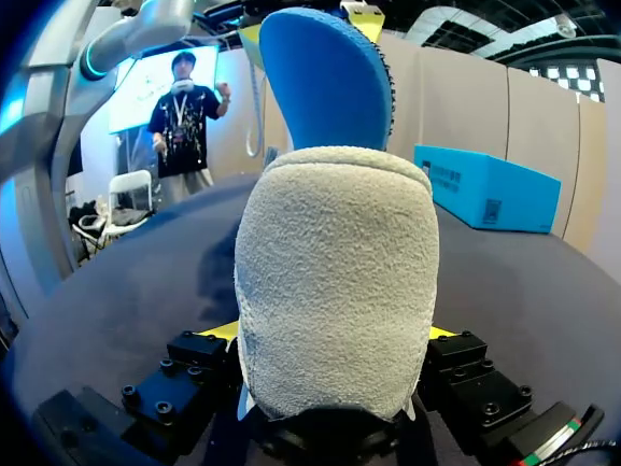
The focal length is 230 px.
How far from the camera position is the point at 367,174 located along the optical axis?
0.064 metres

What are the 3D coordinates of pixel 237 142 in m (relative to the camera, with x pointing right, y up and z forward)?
(-0.650, 0.790, 1.805)

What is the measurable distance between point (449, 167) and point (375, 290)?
492mm

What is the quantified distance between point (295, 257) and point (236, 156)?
201.9cm

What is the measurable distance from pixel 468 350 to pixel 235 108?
6.916 ft

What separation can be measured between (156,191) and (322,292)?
2.152 m

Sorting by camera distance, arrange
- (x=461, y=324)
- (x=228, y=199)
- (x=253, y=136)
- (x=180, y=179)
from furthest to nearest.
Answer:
(x=253, y=136)
(x=180, y=179)
(x=228, y=199)
(x=461, y=324)

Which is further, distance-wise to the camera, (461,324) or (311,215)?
(461,324)

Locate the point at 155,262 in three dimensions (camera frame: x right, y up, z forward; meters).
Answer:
(-0.195, -0.034, 0.234)

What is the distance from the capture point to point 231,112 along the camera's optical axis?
1.695m

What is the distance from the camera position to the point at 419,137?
1564 millimetres

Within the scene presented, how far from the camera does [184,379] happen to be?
0.055 m

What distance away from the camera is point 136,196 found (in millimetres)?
1578

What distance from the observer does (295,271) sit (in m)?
0.063

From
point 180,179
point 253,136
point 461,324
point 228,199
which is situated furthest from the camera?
point 253,136

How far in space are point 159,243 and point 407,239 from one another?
1.094ft

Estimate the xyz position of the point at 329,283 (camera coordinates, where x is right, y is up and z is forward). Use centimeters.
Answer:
(0.5, -1.4, 6.1)

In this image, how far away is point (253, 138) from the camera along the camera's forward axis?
1.811 m

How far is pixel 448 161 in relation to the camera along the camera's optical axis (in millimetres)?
427

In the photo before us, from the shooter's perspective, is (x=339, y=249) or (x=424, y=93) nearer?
(x=339, y=249)

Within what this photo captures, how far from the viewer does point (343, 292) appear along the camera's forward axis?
0.060 metres

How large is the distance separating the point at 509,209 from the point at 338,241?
462mm

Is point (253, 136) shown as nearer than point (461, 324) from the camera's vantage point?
No
